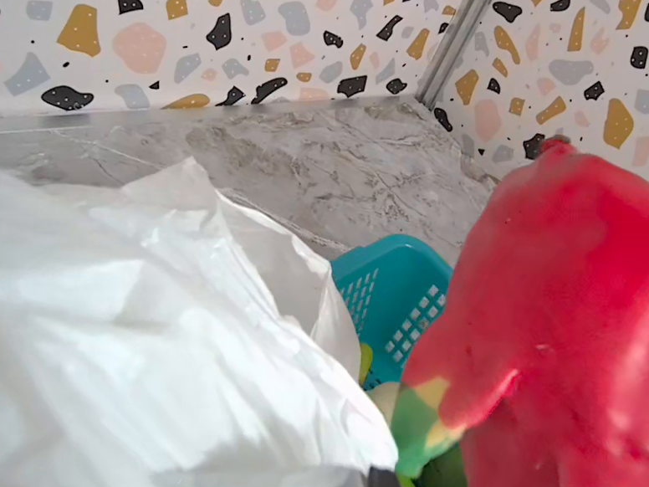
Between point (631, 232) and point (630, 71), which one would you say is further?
point (630, 71)

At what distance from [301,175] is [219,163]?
9.6 centimetres

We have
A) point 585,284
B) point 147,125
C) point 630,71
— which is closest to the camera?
point 585,284

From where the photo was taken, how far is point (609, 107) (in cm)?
72.9

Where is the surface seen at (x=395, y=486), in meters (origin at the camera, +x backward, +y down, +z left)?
(-0.100, 0.039, -0.013)

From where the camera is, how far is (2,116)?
0.574m

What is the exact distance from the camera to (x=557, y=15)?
2.467 feet

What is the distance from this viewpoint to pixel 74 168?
541mm

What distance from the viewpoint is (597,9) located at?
28.01 inches

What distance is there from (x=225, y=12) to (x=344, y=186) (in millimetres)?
230

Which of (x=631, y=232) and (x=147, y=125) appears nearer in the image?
(x=631, y=232)

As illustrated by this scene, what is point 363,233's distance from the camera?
0.629 meters

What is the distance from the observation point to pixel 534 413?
12.8cm

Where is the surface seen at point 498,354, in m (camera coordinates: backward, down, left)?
(-0.133, 0.024, -0.042)

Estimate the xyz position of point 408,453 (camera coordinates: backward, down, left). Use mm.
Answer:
(-136, 46, -21)

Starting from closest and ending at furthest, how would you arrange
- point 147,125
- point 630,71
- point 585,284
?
point 585,284, point 147,125, point 630,71

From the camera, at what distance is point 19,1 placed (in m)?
0.507

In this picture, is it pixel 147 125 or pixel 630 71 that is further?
pixel 630 71

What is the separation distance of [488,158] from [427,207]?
24.4 centimetres

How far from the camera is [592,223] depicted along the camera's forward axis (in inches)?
5.24

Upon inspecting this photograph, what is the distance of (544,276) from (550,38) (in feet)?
2.457

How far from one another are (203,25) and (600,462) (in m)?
0.606

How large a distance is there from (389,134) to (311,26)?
17.9 centimetres
